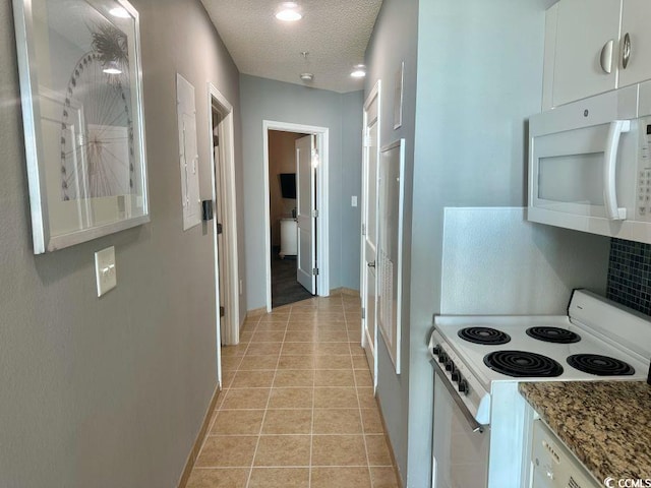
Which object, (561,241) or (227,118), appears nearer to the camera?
(561,241)

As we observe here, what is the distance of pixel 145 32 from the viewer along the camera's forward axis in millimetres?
1651

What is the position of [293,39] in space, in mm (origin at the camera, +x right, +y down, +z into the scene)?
(-246, -1575, 3221)

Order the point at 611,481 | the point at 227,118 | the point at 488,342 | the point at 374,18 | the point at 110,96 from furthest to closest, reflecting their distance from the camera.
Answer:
the point at 227,118, the point at 374,18, the point at 488,342, the point at 110,96, the point at 611,481

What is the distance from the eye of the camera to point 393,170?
2.14 meters

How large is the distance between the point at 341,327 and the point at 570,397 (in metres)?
3.24

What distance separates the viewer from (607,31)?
1.28 meters

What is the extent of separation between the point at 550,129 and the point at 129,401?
1780 mm

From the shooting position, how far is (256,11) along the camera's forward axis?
2725mm

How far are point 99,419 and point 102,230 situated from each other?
21.5 inches

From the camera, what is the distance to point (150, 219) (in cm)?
164

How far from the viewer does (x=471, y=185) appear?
1756mm

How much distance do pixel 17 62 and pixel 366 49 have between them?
3018mm

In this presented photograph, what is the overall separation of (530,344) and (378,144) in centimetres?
160

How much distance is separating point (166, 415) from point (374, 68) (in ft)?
8.21

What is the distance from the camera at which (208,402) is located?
2648 millimetres

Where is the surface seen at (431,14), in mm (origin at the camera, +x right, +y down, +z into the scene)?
(420, -907, 1657)

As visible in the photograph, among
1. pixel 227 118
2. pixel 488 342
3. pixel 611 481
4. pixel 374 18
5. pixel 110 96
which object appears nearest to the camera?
pixel 611 481

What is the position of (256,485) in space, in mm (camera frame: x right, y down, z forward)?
(-344, 1212, 2102)

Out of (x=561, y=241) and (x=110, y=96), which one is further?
(x=561, y=241)

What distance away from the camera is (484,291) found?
1.80 metres

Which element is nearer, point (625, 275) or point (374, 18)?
point (625, 275)

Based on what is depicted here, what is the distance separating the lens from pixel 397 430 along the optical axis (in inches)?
84.4
